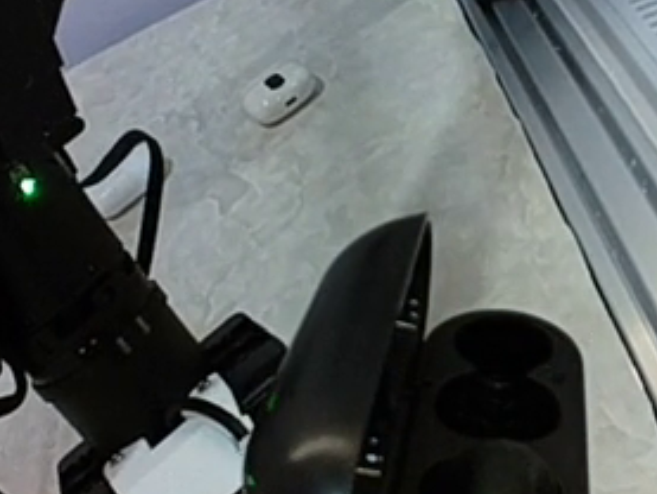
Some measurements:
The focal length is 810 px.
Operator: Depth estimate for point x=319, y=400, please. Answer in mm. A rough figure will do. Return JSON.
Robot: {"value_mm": 81}
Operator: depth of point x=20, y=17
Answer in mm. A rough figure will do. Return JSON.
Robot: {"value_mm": 222}
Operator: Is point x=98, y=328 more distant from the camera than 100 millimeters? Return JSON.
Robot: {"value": true}
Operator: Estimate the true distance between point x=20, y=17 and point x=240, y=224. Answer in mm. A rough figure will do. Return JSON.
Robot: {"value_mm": 301}
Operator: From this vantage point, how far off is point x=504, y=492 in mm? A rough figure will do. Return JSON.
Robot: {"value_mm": 85}
